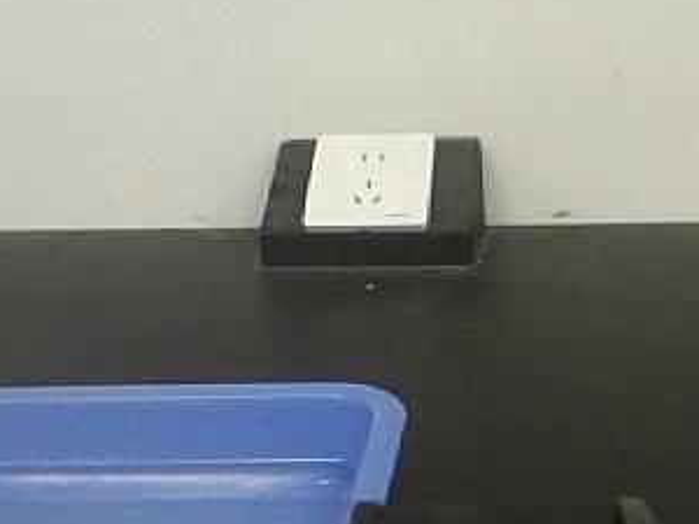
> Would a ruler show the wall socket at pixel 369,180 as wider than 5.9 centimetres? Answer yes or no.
Yes.
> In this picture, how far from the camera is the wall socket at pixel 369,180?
Roughly 80.2 centimetres from the viewpoint.
